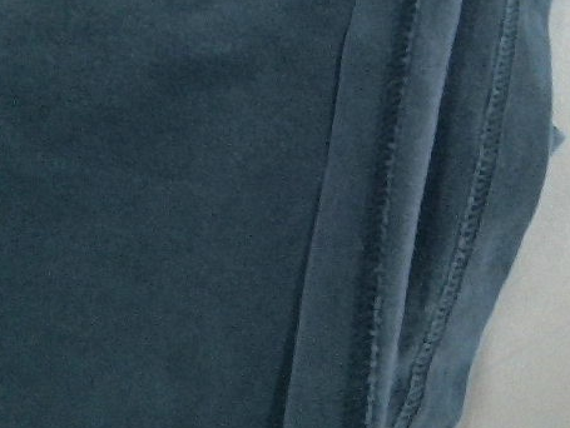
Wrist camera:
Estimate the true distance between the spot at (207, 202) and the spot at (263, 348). about 0.043 metres
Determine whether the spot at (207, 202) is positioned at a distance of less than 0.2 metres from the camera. yes
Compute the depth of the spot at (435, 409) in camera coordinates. about 0.165 metres
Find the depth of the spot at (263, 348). about 0.158 metres
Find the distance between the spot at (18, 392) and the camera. about 0.149 metres
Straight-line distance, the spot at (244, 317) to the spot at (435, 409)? about 0.062 metres
